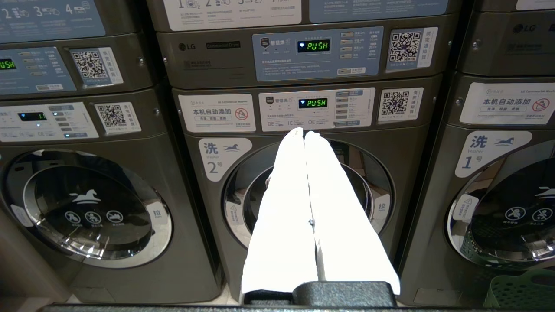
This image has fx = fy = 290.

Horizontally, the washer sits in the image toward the left.
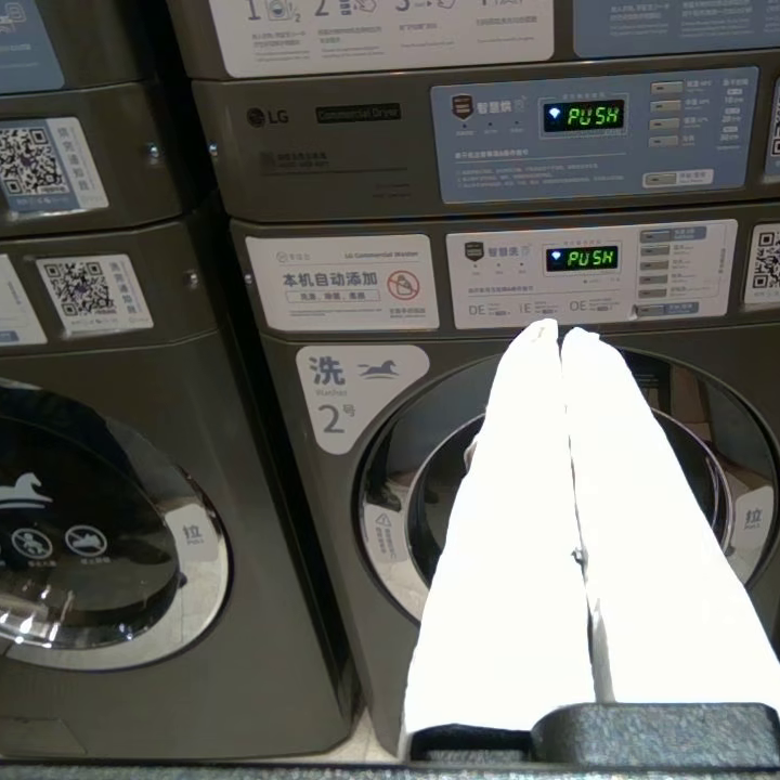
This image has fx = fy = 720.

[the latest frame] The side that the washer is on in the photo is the left.
